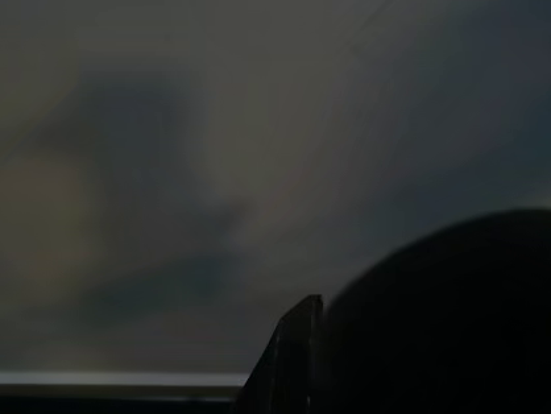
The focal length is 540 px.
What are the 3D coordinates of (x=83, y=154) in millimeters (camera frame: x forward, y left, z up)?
(249, 83, 23)

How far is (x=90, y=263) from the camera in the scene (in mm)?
326

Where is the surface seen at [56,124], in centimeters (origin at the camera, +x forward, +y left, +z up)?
(23.4, 8.9, 3.4)

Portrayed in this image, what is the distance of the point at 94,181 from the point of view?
26.4 cm

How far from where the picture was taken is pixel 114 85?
21.7cm

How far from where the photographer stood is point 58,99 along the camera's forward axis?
22.4cm

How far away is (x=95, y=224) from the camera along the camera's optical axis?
0.293m

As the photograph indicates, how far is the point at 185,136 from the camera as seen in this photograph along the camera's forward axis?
238 mm

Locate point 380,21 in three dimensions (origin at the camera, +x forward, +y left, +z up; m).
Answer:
(0.192, -0.038, 0.066)

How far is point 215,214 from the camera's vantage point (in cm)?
28.4

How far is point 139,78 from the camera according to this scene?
214 millimetres

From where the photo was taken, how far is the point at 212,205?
0.278 metres
